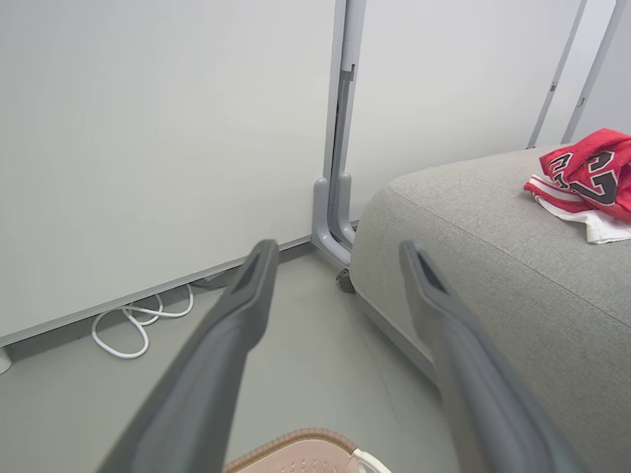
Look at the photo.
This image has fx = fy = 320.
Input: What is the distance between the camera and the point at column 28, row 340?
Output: 26 in.
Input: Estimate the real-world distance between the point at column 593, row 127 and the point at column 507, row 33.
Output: 24 in.
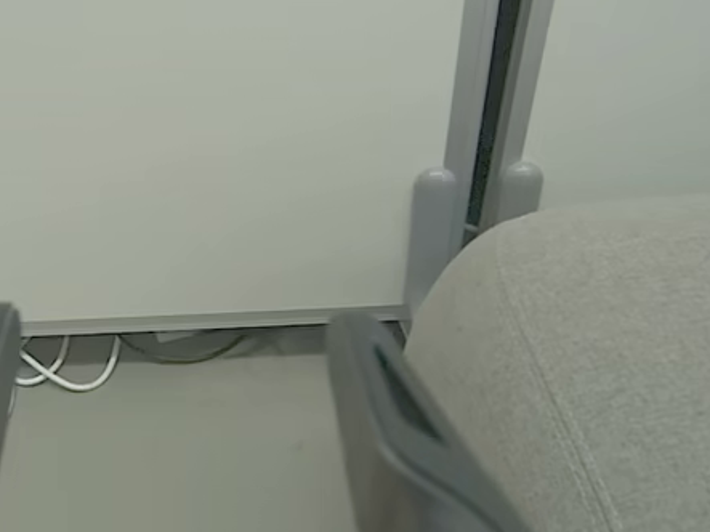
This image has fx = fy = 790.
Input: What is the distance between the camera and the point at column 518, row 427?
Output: 15 in.
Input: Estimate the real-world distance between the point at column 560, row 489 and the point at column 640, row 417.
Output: 2 in.
